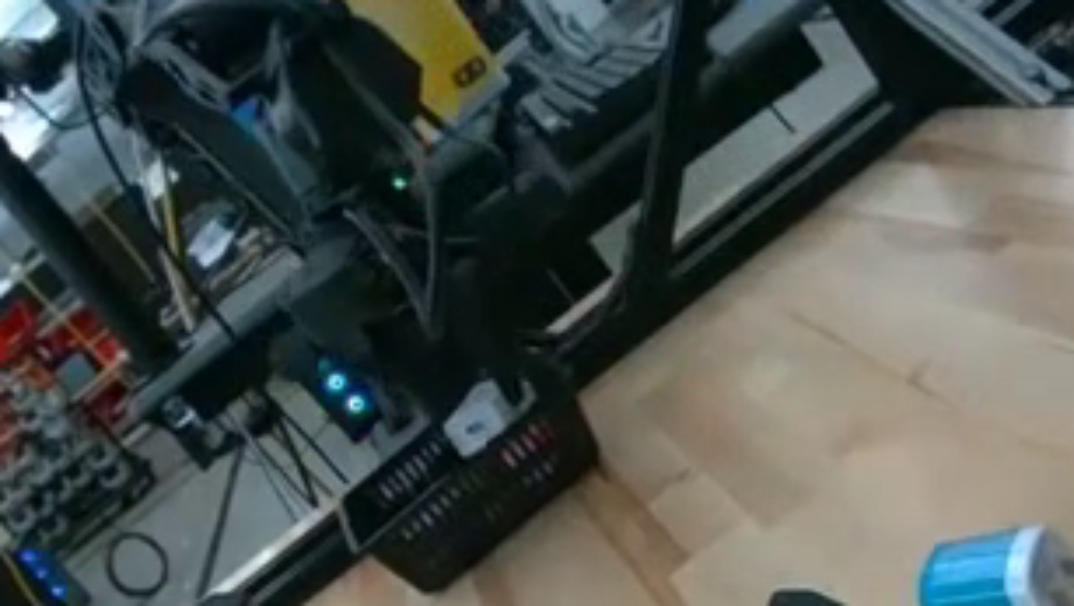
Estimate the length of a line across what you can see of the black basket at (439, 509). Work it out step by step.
Real size ≈ 13.7 cm
Edge pixels: (379, 555), (572, 394)
Size in pixels = √((572 − 379)² + (555 − 394)²) = 251 px
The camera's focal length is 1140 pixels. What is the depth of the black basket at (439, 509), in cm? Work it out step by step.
Distance = focal length × real size / size in pixels = 1140 × 13.7 / 251 = 62.2 cm
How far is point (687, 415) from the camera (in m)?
0.608
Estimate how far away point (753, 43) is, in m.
0.986
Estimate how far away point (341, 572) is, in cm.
78.2
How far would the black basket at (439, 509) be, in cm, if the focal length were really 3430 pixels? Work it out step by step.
Distance = focal length × real size / size in pixels = 3430 × 13.7 / 251 = 187.2 cm
